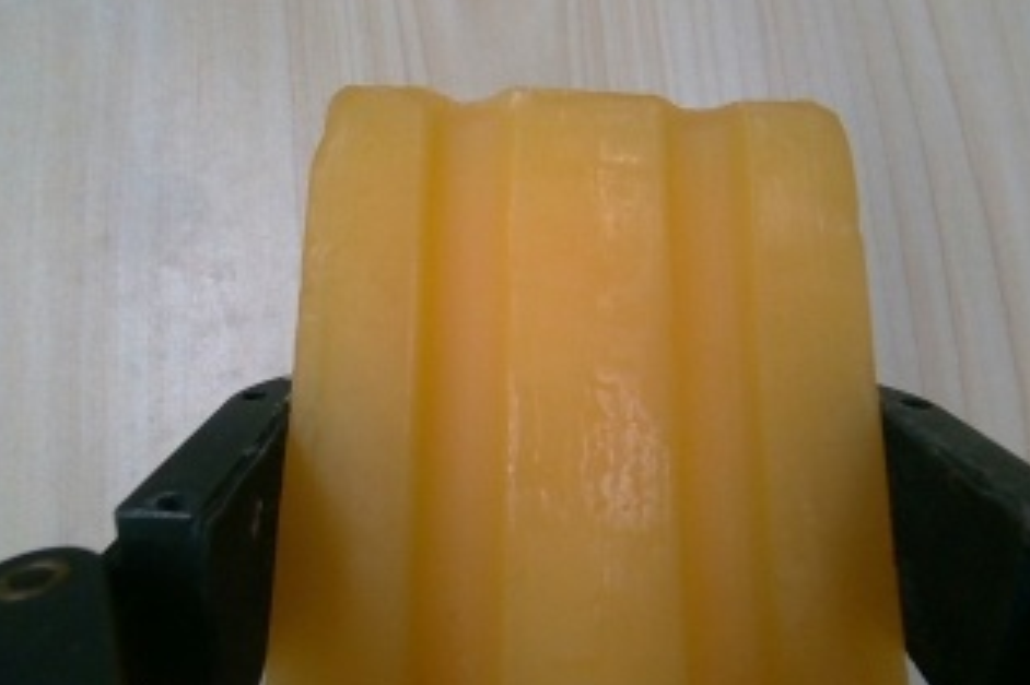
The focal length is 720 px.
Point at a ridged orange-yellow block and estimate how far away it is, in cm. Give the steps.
Position in the image: (585, 568)
Edges: (293, 422), (877, 422)
Span in pixels = 877 - 293 = 584 px
True span ≈ 6.5 cm
Distance from the camera = focal length × true span / span in pixels = 720 × 6.5 / 584 = 8.0 cm
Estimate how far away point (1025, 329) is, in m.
0.186
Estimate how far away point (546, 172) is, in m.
0.083
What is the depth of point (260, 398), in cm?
8.7
